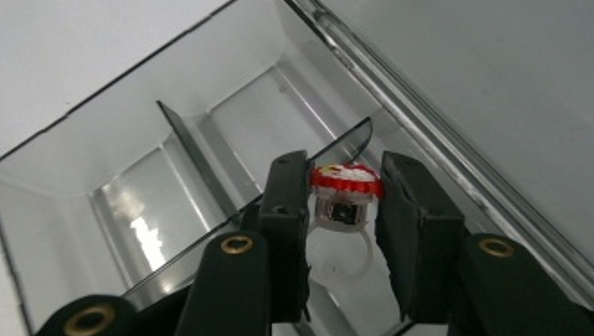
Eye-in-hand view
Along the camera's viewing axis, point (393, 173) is 9.0 centimeters out.
